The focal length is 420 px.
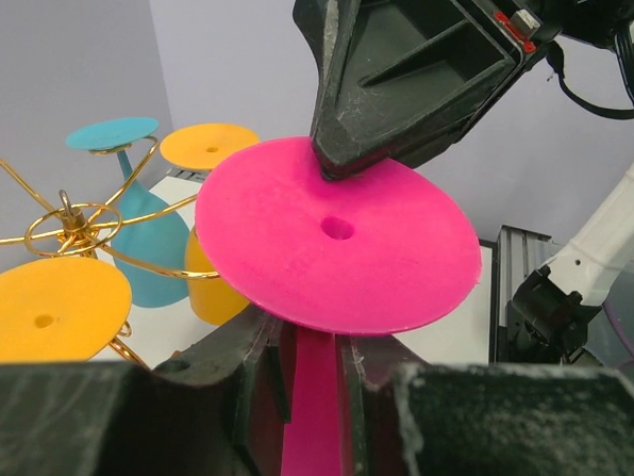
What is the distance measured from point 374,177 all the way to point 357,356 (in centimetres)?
6.8

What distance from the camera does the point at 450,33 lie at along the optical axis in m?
0.15

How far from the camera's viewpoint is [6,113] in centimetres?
59.3

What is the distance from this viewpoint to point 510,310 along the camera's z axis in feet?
1.88

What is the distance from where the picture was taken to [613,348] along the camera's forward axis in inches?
23.52

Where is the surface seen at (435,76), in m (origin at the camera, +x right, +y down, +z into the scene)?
(0.043, -0.059, 0.150)

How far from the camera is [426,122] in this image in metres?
0.14

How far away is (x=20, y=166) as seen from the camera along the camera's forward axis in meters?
0.63

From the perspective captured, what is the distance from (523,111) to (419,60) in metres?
0.62

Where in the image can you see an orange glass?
[51, 306]

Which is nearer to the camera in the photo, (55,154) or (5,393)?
(5,393)

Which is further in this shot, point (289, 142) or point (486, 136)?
point (486, 136)

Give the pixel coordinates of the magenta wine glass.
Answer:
[336,236]

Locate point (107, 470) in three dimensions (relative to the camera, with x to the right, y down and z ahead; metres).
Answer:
(-0.015, 0.017, 0.030)

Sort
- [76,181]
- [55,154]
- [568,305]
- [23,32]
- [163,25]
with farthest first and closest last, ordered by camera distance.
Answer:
[163,25], [76,181], [55,154], [23,32], [568,305]

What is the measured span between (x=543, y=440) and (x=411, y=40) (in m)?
0.16

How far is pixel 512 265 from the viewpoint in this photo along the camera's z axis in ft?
2.40

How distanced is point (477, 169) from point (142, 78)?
26.14 inches

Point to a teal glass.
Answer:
(150, 252)

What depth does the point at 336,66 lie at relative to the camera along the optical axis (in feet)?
0.45
